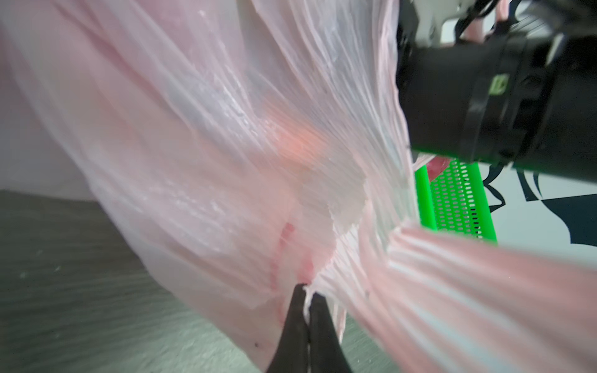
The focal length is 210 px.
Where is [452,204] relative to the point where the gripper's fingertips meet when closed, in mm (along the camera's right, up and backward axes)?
(279, 7, -293)

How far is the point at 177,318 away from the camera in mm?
137

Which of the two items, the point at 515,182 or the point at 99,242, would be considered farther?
the point at 515,182

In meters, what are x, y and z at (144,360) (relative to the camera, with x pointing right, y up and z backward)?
(-0.094, -0.100, -0.123)

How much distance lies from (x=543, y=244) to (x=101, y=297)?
2.846 ft

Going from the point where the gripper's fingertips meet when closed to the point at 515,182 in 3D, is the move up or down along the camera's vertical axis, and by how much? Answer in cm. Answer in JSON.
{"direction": "up", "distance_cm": 4.2}

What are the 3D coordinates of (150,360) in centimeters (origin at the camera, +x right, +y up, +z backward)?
(-9.1, -10.1, -12.4)

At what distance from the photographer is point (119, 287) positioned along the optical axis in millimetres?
123

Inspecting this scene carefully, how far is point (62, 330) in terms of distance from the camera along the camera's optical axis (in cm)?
10.6

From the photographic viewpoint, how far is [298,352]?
2.40 inches

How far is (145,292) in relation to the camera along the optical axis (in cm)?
12.9

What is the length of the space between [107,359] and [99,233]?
0.210 feet

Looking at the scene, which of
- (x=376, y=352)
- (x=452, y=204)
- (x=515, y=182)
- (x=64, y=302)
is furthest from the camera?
(x=515, y=182)

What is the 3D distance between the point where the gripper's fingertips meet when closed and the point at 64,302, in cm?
12.5

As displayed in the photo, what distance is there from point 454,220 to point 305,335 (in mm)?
422

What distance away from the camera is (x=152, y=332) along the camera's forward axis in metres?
0.13

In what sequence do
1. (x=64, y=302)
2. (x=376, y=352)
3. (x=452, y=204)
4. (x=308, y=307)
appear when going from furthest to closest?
(x=452, y=204) → (x=376, y=352) → (x=64, y=302) → (x=308, y=307)

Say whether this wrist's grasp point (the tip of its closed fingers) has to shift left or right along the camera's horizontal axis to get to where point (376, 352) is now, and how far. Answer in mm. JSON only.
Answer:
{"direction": "right", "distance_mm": 88}

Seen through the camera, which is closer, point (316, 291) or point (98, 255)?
point (316, 291)

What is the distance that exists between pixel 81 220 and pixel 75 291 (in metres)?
0.04

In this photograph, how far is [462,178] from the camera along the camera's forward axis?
0.38 metres

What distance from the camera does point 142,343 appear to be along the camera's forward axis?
124 millimetres

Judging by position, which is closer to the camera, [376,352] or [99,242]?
[99,242]

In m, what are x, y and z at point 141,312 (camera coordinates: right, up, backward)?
(-0.099, -0.075, -0.127)

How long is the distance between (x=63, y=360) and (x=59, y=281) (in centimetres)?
3.6

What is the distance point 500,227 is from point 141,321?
2.753 ft

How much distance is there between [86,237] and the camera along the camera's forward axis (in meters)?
0.12
